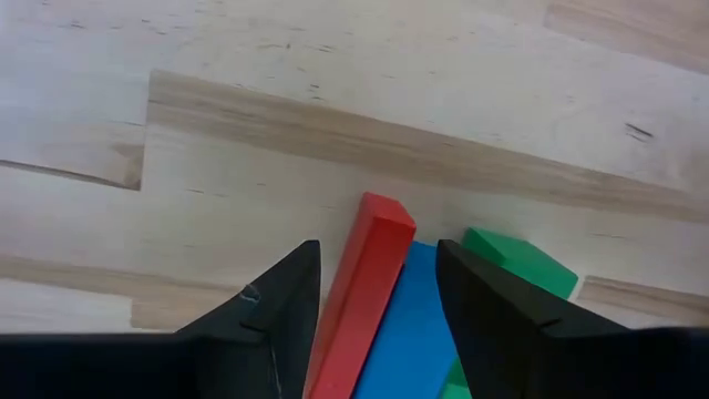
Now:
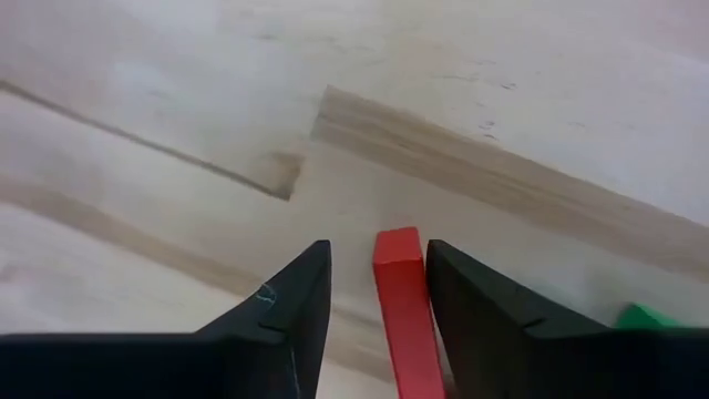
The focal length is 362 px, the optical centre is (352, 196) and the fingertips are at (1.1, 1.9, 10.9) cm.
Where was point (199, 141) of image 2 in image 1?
[27, 145]
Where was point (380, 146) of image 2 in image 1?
[218, 123]
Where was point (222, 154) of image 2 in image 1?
[57, 155]
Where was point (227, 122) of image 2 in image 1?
[53, 121]
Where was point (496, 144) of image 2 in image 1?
[325, 105]
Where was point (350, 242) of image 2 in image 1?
[208, 218]
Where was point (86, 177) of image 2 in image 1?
out of view
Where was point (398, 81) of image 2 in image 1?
[221, 56]
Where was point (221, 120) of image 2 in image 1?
[45, 120]
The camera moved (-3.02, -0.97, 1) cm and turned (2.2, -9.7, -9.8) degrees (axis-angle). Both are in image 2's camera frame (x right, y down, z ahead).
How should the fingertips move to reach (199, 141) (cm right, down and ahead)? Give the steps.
Match in image 1: (27, 145)
Lens distortion: small
With the camera's turn undone = (27, 145) rotated by (-2.2, 9.7, 9.8) degrees = (135, 121)
Shift in x = 135 - 199 = -64 px
Pixels from centre = 135 - 352 = -217 px
Depth = (focal length * move right - pixels from centre * move ahead) / shift = (362 * (-3.02) - (-217) * 1) / (-64) = (-1093.24 - (-217)) / (-64) = -876.24 / (-64) = 13.7 cm
Right of the camera = (x - centre x) * depth / focal length = (199 - 352) * 13.7 / 362 = -5.8 cm
Down from the camera = (y - centre y) * depth / focal length = (141 - 196) * 13.7 / 362 = -2.1 cm
From the fingertips = (right, down, depth) - fingertips = (-5.8, -2.1, 13.7) - (1.1, 1.9, 10.9) = (-6.9, -4.0, 2.8) cm
Between the fingers? no
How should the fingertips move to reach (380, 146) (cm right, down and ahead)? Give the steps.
Match in image 1: (218, 123)
Lens distortion: small
With the camera's turn undone = (218, 123) rotated by (-2.2, 9.7, 9.8) degrees = (297, 125)
Shift in x = 297 - 380 = -83 px
Pixels from centre = 297 - 352 = -55 px
Depth = (focal length * move right - pixels from centre * move ahead) / shift = (362 * (-3.02) - (-55) * 1) / (-83) = (-1093.24 - (-55)) / (-83) = -1038.24 / (-83) = 12.5 cm
Right of the camera = (x - centre x) * depth / focal length = (380 - 352) * 12.5 / 362 = 1.0 cm
Down from the camera = (y - centre y) * depth / focal length = (146 - 196) * 12.5 / 362 = -1.7 cm
From the fingertips = (right, down, depth) - fingertips = (1.0, -1.7, 12.5) - (1.1, 1.9, 10.9) = (-0.1, -3.6, 1.6) cm
Between the fingers? no
